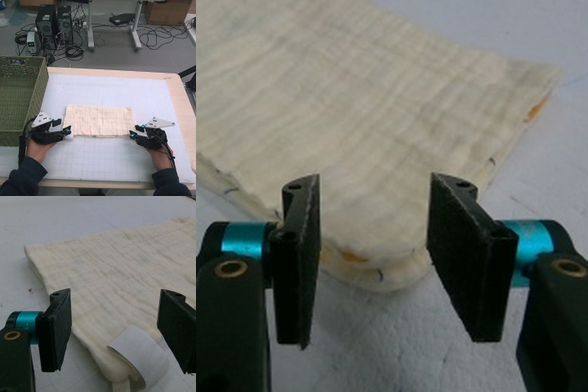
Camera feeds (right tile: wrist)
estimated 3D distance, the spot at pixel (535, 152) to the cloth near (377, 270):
9.0 centimetres
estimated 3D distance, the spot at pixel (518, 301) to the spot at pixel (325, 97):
12.4 centimetres
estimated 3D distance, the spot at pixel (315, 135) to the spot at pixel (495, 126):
7.8 centimetres
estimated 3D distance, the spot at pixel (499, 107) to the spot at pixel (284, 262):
13.1 centimetres
